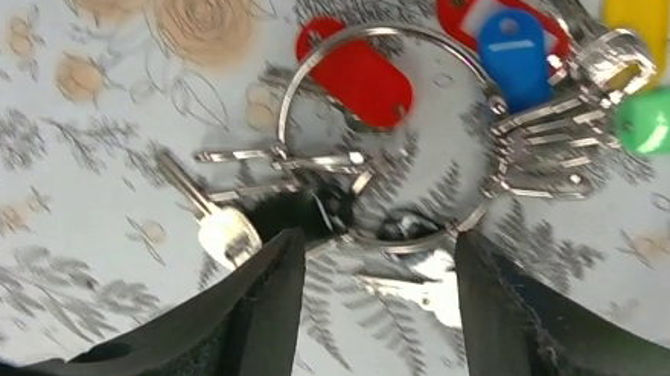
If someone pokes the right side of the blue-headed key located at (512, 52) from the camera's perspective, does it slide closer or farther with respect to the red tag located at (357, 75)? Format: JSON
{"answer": "closer"}
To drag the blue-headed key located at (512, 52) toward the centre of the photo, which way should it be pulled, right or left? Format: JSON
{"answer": "left"}
